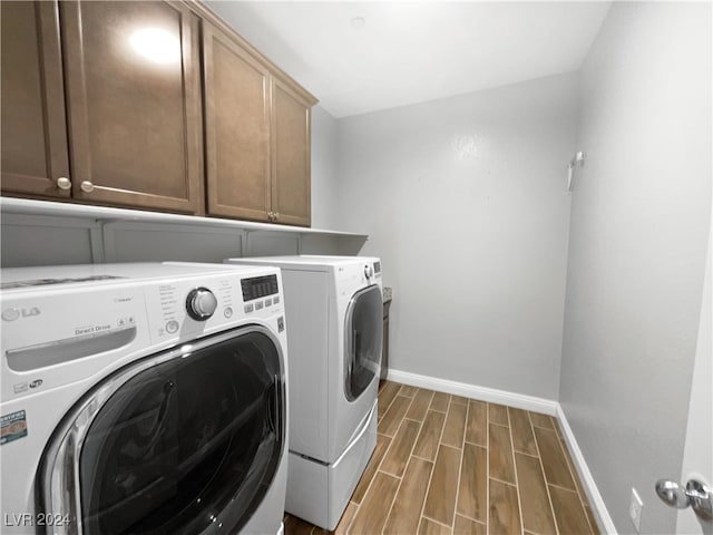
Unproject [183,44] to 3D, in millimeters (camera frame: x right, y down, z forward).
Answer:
(-686, -885, 1079)

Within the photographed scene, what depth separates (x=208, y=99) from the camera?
1.18m

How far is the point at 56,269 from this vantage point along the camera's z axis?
860mm

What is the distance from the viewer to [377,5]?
1.42 metres

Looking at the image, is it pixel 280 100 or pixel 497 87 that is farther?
pixel 497 87

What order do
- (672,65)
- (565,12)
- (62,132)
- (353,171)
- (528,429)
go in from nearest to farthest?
(62,132) < (672,65) < (565,12) < (528,429) < (353,171)

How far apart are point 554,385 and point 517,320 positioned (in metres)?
0.56

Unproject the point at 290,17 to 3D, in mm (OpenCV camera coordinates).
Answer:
(-368, -1390, 1514)

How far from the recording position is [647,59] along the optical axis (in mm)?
1093

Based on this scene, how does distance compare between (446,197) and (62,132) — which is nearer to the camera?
(62,132)

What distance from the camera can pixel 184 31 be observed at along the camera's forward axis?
1081mm

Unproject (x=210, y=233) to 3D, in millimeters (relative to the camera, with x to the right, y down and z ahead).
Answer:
(-857, -199, 1593)

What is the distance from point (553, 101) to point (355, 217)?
1.81 meters

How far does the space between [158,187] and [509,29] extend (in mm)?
2054

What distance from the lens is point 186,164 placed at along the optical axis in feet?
3.63

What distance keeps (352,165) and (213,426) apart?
252 cm

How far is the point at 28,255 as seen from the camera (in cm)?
97

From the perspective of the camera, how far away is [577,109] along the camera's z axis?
6.43 ft

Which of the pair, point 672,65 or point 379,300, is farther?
point 379,300

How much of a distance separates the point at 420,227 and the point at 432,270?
406mm

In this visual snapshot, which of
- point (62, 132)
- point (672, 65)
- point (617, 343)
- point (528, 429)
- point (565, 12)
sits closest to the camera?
point (62, 132)

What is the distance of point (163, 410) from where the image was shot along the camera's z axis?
65 centimetres

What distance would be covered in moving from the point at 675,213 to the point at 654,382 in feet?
1.93
